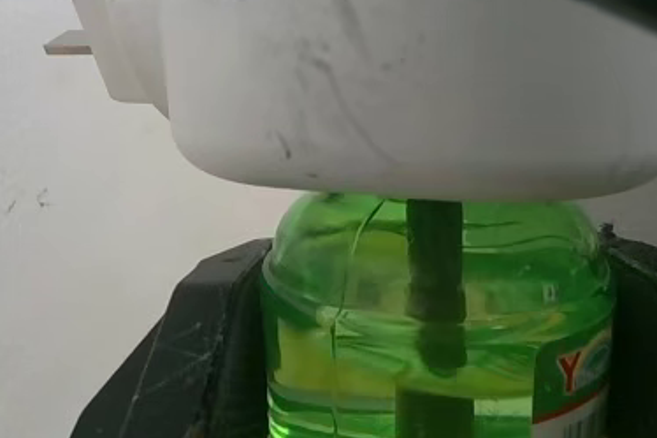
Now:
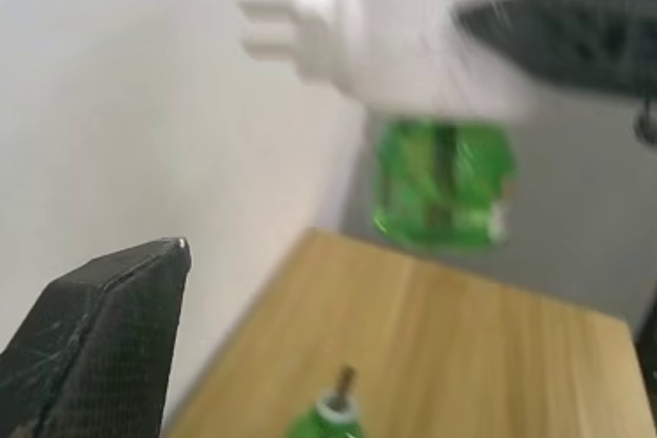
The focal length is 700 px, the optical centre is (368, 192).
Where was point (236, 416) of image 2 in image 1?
out of view
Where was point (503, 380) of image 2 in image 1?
out of view
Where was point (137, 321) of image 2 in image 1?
on the gripper
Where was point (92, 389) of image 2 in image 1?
on the gripper
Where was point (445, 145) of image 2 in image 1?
moved
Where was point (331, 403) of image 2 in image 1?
out of view
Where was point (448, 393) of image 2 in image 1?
out of view
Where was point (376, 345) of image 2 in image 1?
out of view
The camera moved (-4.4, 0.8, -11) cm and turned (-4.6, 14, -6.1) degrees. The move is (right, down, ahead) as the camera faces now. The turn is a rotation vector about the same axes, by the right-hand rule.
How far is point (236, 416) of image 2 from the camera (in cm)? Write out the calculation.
Match in image 1: out of view, so can't triangulate
Depth by eye: about 38.1 cm
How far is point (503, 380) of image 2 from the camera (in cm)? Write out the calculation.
Match in image 1: out of view, so can't triangulate
Depth by eye: about 45.2 cm
